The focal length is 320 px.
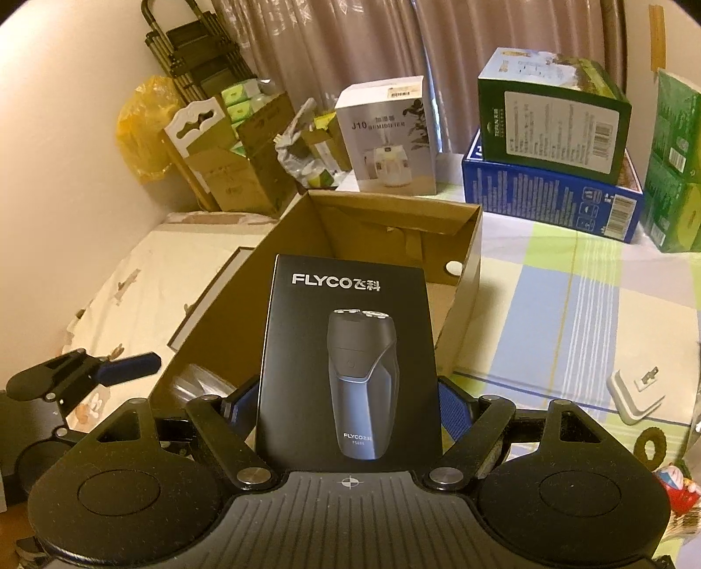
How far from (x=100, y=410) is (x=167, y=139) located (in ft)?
3.392

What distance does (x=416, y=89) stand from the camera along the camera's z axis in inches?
15.47

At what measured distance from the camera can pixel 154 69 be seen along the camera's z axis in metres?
1.062

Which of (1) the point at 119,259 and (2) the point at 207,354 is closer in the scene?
(2) the point at 207,354

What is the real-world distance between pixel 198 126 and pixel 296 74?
0.587 meters

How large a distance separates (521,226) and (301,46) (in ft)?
4.769

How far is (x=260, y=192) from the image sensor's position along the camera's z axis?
1.085 metres

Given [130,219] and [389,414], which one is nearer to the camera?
[389,414]

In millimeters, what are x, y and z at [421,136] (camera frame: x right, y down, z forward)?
(106, -245, 430)

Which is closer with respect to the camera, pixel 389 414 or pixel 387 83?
pixel 389 414

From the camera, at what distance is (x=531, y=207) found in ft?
1.335

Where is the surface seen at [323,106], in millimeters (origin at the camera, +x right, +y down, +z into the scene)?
(-129, -985, 1427)

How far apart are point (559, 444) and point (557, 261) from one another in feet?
1.290

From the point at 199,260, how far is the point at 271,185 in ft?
1.232

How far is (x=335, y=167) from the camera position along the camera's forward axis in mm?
1033

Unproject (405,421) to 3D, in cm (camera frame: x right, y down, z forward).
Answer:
(2.0, 4.2, 11.0)

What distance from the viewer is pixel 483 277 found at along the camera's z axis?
389mm

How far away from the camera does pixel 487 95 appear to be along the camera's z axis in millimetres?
315

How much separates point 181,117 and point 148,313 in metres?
0.810

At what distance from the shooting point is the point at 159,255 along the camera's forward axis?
1202 mm

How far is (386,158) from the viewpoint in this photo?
47.5cm

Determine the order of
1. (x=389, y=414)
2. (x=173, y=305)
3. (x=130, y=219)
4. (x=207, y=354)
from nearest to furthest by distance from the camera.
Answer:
(x=389, y=414) → (x=207, y=354) → (x=173, y=305) → (x=130, y=219)

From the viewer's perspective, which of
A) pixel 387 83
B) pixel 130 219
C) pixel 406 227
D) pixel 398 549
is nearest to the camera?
pixel 398 549
